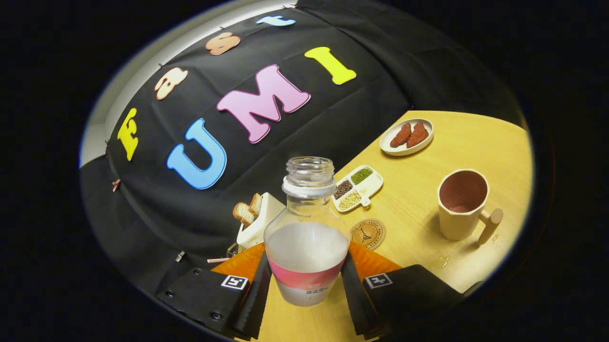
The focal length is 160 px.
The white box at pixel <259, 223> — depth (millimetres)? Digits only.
325
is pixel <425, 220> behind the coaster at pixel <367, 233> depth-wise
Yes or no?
No.
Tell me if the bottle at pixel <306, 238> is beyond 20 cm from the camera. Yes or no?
No.
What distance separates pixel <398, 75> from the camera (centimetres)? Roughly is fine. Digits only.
64
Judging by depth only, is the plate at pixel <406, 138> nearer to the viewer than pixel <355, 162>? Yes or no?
Yes.
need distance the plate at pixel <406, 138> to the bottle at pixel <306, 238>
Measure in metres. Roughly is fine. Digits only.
0.53
